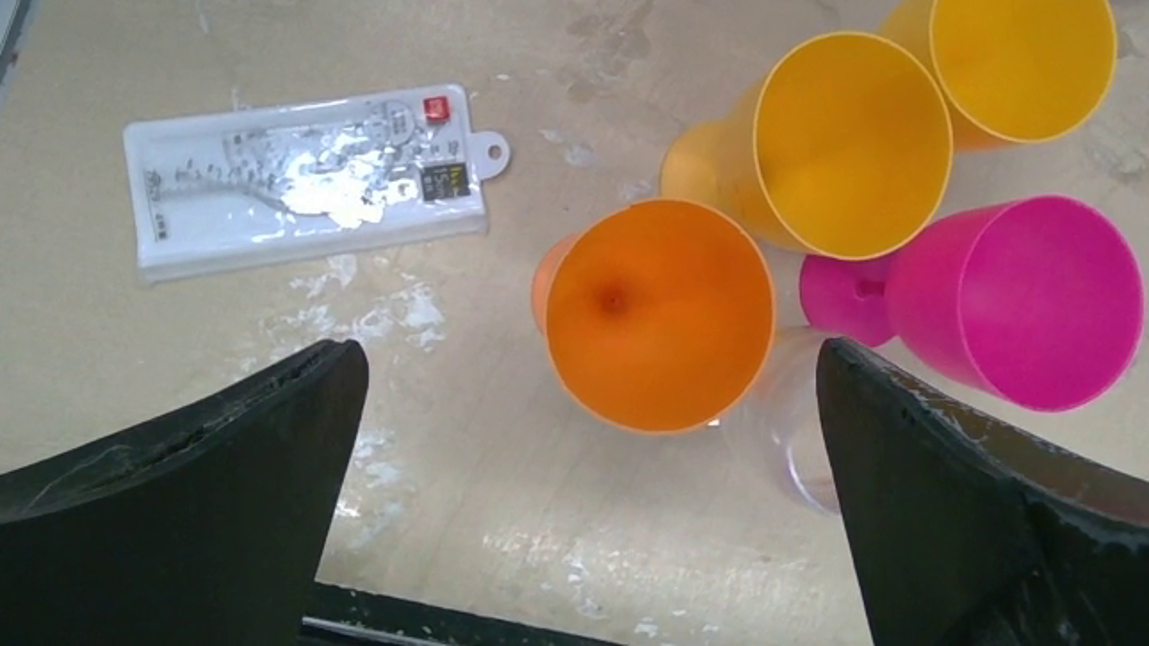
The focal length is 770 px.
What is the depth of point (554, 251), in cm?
42.2
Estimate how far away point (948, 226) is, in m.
0.319
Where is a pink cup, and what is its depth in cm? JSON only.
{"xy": [1007, 294], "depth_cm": 36.5}
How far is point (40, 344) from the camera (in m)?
0.380
